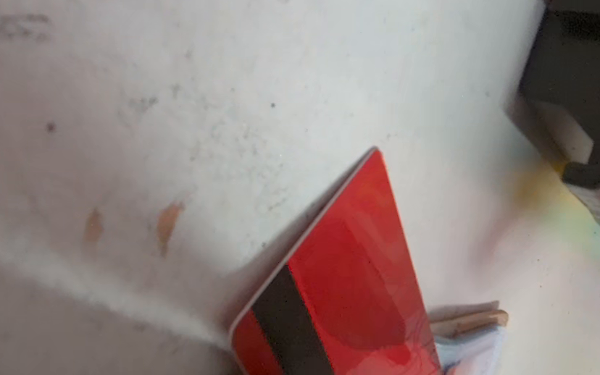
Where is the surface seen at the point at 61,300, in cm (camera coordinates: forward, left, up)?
(6.6, 3.3, -1.4)

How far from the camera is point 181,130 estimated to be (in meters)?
0.071

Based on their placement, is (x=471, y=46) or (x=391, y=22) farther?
(x=471, y=46)

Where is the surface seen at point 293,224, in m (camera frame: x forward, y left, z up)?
(0.099, 0.002, -0.007)

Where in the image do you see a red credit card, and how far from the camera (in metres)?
(353,265), 0.114 metres

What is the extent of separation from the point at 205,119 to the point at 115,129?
0.015m

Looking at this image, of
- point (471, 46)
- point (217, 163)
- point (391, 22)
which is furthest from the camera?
point (471, 46)

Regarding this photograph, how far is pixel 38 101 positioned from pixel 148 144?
0.054 ft

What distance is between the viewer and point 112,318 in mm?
73

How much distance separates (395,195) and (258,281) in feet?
0.151

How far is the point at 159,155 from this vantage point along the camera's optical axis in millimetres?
69

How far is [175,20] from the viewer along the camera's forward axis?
64mm

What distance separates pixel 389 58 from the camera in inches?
4.12

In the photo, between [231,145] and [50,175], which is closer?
[50,175]

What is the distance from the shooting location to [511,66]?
0.159m

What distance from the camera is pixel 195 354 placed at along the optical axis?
8.9 cm

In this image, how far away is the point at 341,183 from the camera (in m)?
0.107

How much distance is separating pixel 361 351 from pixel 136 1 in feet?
0.306
